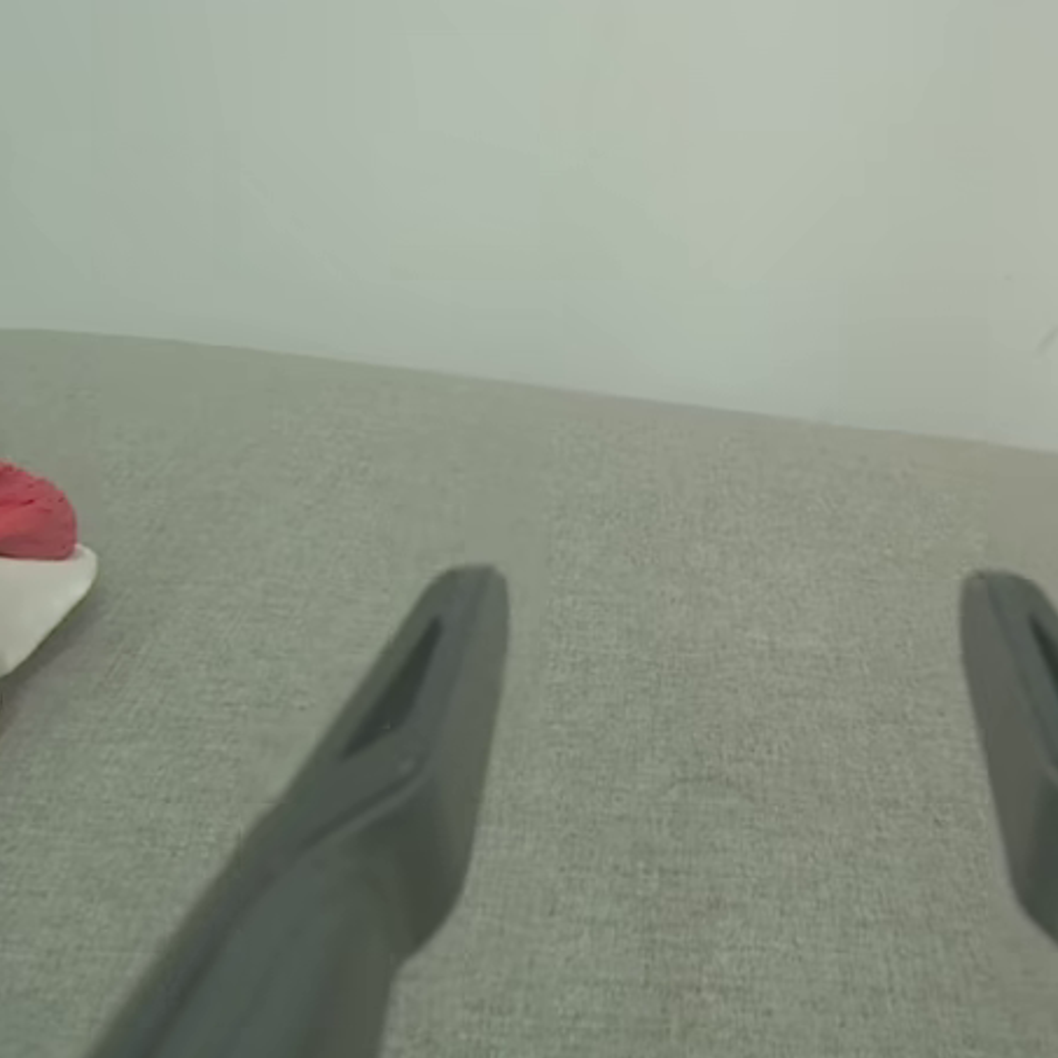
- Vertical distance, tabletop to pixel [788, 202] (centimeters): 1.7
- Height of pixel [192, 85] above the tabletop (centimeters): 3.8
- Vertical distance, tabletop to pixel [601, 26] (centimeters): 9.0
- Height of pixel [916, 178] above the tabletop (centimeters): 3.8
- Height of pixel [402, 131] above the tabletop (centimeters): 2.7
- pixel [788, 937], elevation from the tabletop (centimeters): 0.0
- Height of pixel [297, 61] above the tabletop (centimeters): 5.5
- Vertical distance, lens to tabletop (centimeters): 19.1
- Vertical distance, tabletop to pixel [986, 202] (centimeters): 3.2
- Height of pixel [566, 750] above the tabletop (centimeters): 0.0
